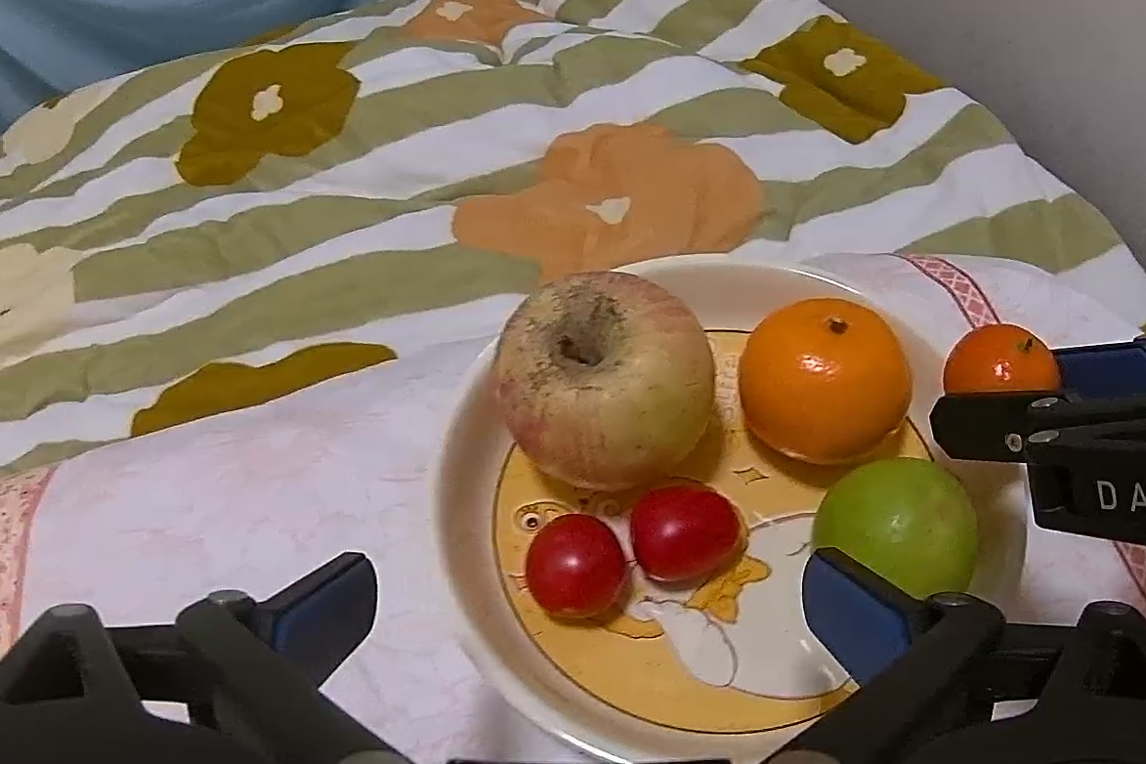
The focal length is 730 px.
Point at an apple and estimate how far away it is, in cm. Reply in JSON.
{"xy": [604, 366], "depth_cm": 21.9}
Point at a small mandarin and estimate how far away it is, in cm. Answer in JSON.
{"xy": [822, 371], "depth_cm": 22.9}
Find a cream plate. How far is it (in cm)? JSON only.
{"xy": [712, 671], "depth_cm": 21.4}
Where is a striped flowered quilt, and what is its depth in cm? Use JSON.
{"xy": [202, 234], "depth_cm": 67.0}
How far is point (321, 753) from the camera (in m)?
0.063
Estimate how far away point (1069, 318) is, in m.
0.287
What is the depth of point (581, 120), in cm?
72.1
